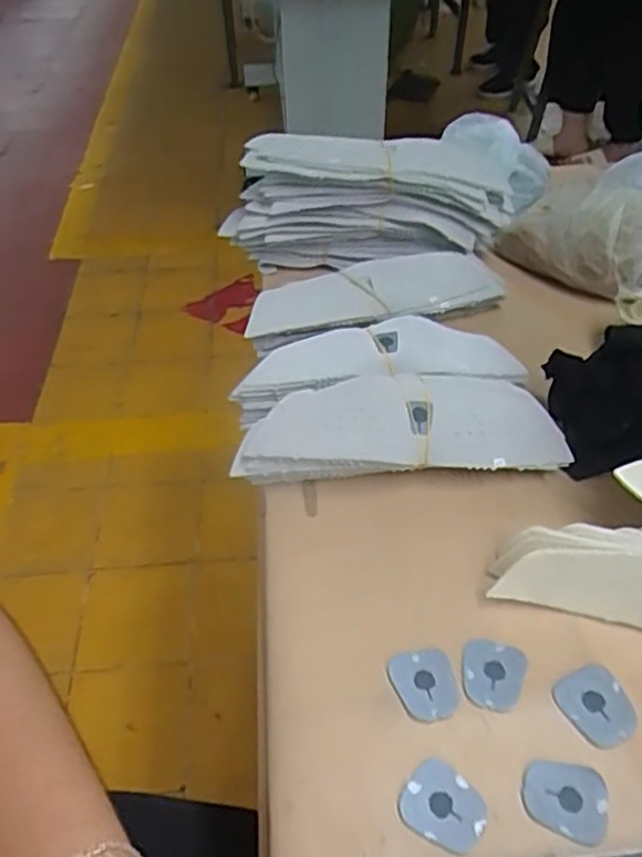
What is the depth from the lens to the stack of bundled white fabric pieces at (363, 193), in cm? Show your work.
Edges: (232, 213), (509, 211)
Actual span parallel to the image plane ≈ 24.7 cm
Span in pixels = √((509 − 232)² + (213 − 211)²) = 277 px
Focal length ≈ 680 px
Depth = focal length × actual span ÷ span in pixels = 680 × 24.7 ÷ 277 = 60.6 cm
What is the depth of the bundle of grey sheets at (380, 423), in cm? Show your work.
Edges: (235, 454), (565, 438)
Actual span parallel to the image plane ≈ 22.3 cm
Span in pixels = √((565 − 235)² + (454 − 438)²) = 330 px
Depth = focal length × actual span ÷ span in pixels = 680 × 22.3 ÷ 330 = 46.0 cm
